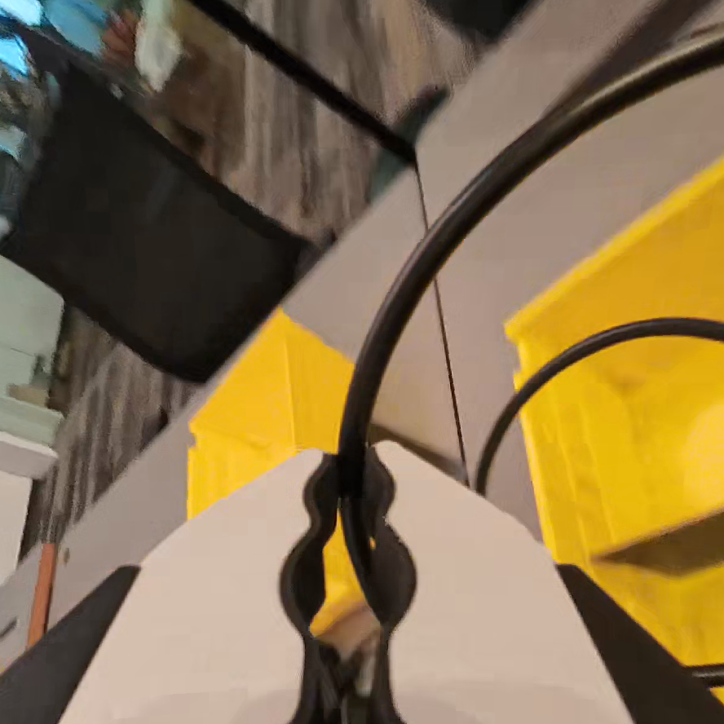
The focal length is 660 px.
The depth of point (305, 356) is 0.67 meters.
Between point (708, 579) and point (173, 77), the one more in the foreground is point (708, 579).
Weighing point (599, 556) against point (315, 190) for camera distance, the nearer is point (599, 556).
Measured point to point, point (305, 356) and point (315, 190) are 2.14 meters apart.
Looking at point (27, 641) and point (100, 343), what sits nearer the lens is point (27, 641).
